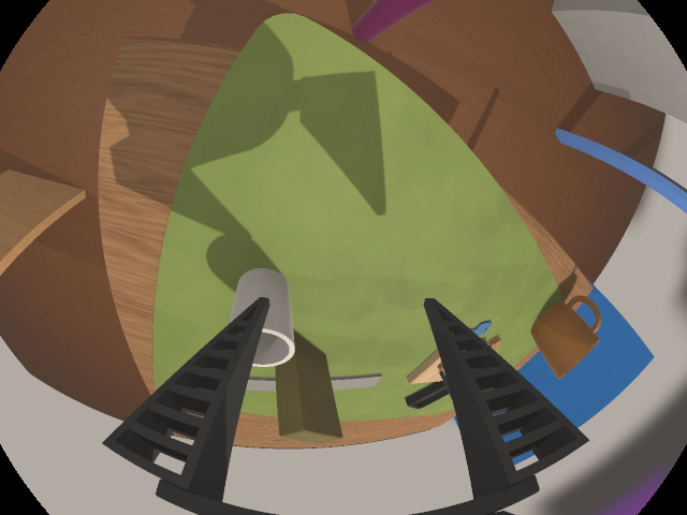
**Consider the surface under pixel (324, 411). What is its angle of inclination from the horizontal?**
About 90 deg.

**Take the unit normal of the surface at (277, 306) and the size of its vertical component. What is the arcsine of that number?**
About 1 deg.

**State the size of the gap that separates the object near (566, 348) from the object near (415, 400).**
About 17 cm.

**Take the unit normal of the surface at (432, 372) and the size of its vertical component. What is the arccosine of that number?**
About 1 deg.

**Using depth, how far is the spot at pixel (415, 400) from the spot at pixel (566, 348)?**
About 25 cm.

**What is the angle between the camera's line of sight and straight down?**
About 37 deg.

